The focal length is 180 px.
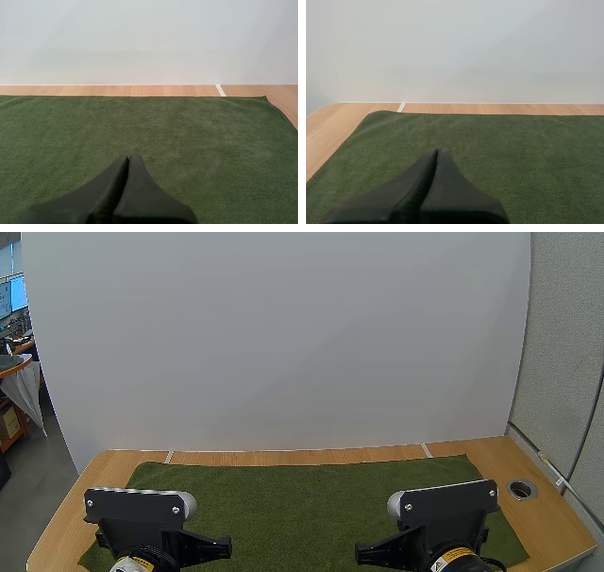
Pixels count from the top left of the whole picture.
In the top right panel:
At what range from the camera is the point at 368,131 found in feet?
1.224

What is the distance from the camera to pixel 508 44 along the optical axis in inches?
16.20

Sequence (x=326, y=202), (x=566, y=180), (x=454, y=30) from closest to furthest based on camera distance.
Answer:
(x=326, y=202) → (x=566, y=180) → (x=454, y=30)

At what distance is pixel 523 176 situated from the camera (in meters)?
0.278

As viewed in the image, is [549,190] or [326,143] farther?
[326,143]

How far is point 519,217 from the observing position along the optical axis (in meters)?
0.223

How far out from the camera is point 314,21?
15.40 inches

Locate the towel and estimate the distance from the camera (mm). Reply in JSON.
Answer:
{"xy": [492, 149], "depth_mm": 330}

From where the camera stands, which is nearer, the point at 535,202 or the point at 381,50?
the point at 535,202

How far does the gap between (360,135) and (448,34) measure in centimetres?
28.4

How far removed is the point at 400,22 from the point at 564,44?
37.1 cm

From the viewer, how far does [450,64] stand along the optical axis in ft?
1.440

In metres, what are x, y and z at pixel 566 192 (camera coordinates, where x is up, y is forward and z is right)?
(-0.115, 0.254, 0.153)

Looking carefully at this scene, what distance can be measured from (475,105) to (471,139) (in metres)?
0.152

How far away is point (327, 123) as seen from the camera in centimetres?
40.4

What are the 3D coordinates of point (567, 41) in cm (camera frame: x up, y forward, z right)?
(15.7, 40.6, 24.8)

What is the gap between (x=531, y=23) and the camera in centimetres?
38.7

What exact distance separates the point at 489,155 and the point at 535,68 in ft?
0.844
